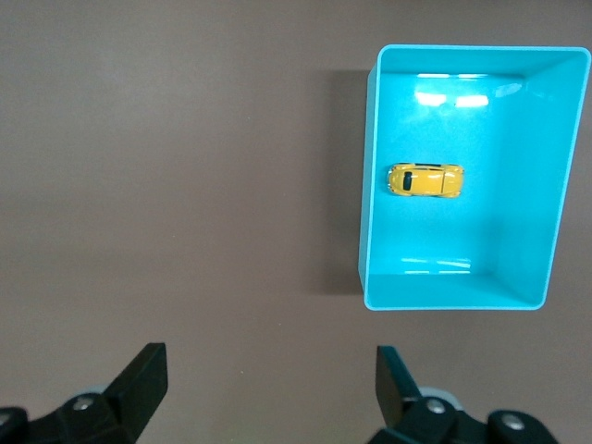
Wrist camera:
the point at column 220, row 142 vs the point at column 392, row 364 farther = point at column 220, row 142
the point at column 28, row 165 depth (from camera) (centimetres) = 51
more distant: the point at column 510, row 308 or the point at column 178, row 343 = point at column 178, row 343
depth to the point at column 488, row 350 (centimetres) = 59
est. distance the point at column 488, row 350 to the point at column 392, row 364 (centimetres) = 57
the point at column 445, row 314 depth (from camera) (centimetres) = 58
